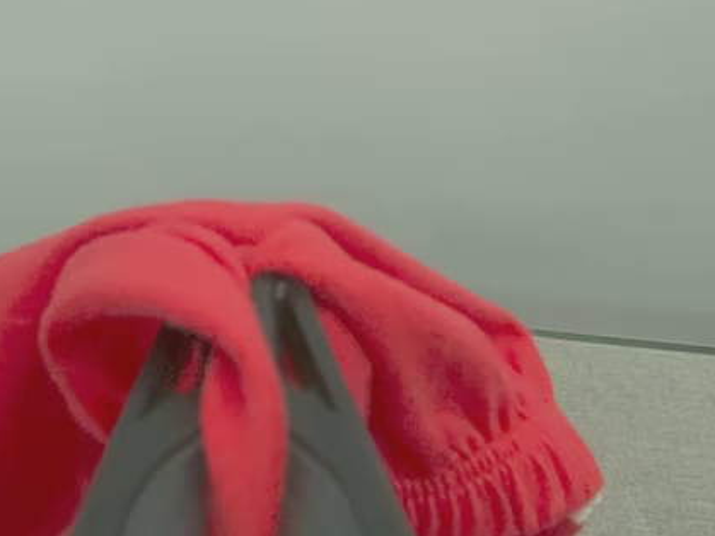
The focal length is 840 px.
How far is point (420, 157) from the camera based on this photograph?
677 millimetres

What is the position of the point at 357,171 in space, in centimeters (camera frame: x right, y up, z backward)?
(-0.1, 8.0, -69.0)

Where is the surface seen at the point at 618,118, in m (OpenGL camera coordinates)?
(0.188, 0.110, -0.645)

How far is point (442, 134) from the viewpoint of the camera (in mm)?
660

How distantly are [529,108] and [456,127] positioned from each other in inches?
2.12

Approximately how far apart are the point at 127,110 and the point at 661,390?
44.9 cm

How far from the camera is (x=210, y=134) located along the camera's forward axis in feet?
2.20

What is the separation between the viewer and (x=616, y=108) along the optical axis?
639 millimetres

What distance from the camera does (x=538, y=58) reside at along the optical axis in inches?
24.13

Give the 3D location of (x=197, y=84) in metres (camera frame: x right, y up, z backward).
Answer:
(-0.124, 0.145, -0.638)

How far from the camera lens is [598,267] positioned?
74.9 centimetres

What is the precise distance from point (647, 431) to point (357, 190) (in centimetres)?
36.5

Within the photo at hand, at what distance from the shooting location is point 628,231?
2.363ft

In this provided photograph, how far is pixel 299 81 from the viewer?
63.2cm

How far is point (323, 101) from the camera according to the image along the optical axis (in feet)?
2.12
